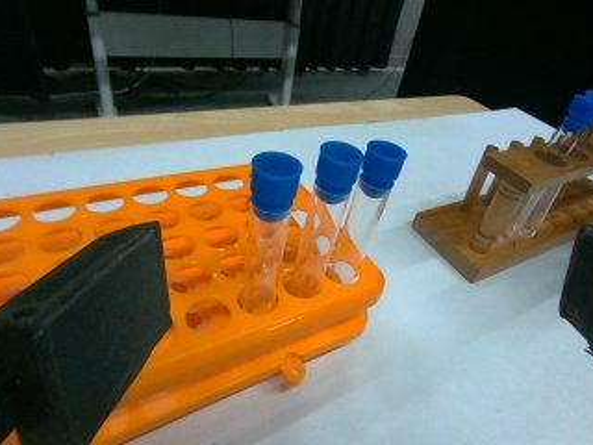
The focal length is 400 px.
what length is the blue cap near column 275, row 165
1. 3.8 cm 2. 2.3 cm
2. 2.3 cm

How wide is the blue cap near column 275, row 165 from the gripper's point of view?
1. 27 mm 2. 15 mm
2. 15 mm

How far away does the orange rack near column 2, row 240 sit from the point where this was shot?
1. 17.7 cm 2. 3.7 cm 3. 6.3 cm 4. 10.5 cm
1. 17.7 cm

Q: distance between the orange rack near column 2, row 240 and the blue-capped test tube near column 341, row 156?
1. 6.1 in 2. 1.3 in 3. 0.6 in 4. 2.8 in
1. 6.1 in

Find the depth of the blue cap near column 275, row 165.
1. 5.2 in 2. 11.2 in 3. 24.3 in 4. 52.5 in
1. 5.2 in

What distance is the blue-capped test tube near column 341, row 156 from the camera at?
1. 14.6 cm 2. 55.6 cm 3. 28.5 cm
1. 14.6 cm

